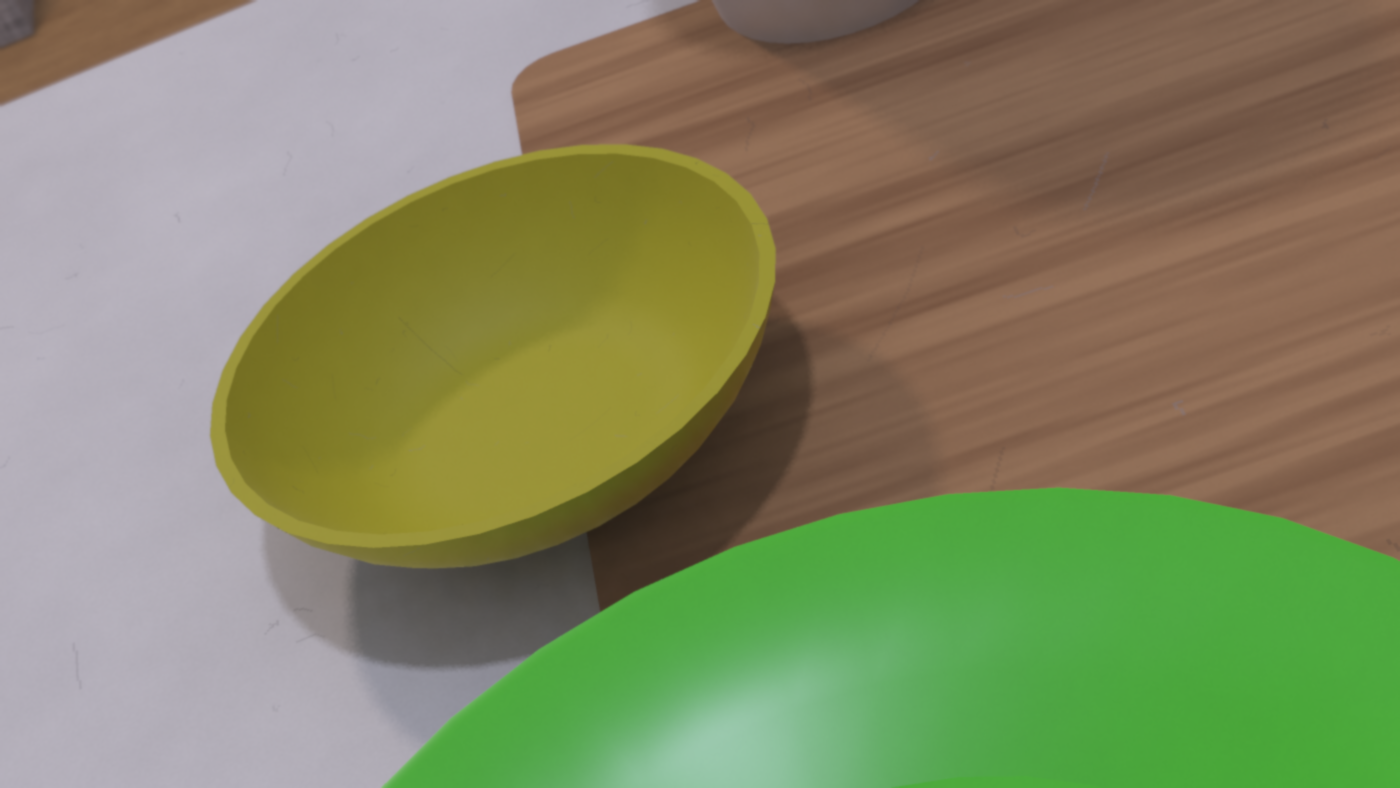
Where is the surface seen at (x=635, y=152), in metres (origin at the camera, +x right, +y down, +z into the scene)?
(-0.013, -0.048, 0.422)

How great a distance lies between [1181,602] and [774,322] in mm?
125

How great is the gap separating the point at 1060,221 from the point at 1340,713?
0.143 m

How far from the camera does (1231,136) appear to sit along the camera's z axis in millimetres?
417

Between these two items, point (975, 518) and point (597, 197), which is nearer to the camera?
point (975, 518)

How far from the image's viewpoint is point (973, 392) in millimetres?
385

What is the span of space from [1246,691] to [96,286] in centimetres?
30.6

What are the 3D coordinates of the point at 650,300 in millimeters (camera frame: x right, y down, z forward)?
(-10, -18, 421)

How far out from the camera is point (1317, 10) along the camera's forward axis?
1.443ft

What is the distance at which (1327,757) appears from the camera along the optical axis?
29.3 centimetres

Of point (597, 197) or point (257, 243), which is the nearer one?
point (597, 197)

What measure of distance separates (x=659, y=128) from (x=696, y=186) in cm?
7.3

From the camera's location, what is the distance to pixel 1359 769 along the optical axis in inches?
11.39

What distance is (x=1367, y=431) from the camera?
34.9 centimetres

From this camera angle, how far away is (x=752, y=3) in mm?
486

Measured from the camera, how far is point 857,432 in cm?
38.6
